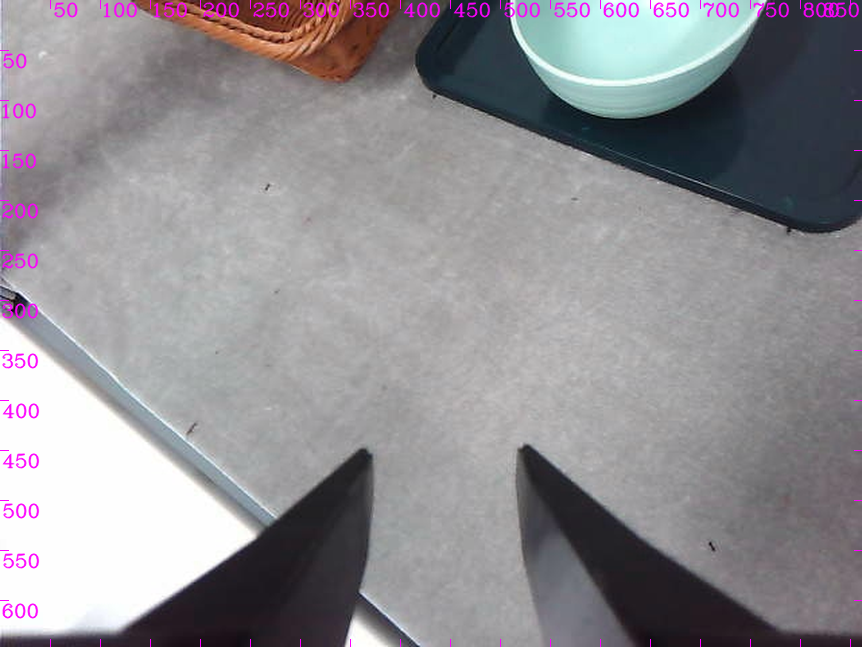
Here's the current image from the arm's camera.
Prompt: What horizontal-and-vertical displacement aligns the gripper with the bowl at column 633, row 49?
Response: 4.2 inches right, 3.6 inches up.

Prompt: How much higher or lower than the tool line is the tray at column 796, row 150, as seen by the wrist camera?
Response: 1.7 inches up.

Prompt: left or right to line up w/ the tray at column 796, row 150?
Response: Right.

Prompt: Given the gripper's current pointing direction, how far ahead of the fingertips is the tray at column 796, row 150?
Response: 7.9 inches.

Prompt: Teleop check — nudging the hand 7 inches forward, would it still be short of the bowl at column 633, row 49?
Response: Yes.

